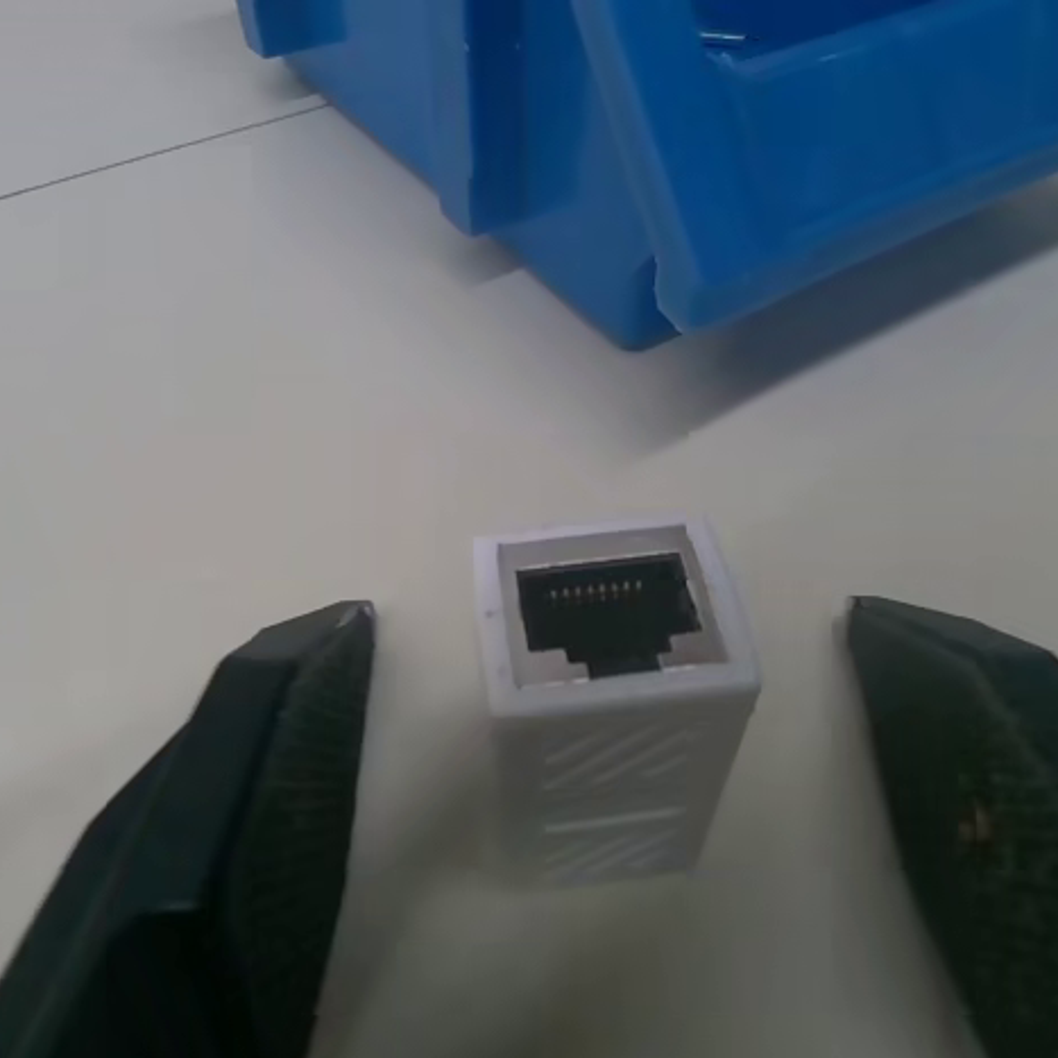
Q1. What's the grasp width for the white coupler (inches)? Format: JSON
A1. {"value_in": 0.9}

Q2. What is the true length of the white coupler, not its size in pixels (inches)? Format: JSON
A2. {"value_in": 1.4}

